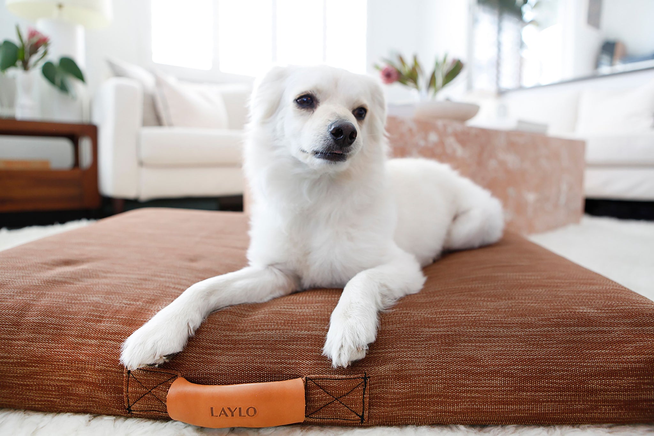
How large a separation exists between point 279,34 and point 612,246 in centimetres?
644

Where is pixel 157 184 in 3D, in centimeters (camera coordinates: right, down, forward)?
(-160, -31, 389)

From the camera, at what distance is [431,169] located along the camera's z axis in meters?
2.03

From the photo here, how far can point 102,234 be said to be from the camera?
1929 millimetres

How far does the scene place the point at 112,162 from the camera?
370 centimetres

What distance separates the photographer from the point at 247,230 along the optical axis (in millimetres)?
2213

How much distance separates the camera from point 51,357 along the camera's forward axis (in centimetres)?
103

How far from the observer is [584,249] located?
2850 millimetres

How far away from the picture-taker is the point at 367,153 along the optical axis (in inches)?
57.8

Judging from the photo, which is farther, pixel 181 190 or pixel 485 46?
pixel 485 46

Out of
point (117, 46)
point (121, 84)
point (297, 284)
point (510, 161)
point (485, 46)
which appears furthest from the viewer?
point (485, 46)

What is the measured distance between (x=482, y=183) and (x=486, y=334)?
79.3 inches

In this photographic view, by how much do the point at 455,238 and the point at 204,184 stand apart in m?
2.91

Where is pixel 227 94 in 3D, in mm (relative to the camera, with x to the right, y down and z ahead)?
(-1275, -1577, 5273)

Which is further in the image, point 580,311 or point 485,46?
point 485,46

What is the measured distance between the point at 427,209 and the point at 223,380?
46.1 inches

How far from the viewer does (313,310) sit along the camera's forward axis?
3.76 feet

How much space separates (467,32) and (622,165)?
4.27m

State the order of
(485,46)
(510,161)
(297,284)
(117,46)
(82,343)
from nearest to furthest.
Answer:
(82,343) → (297,284) → (510,161) → (117,46) → (485,46)

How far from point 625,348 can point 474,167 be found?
1.92 metres

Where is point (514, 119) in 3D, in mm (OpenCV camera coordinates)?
(1541, -809, 3391)

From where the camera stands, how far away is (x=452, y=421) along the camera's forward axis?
97 cm

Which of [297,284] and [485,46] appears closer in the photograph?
[297,284]
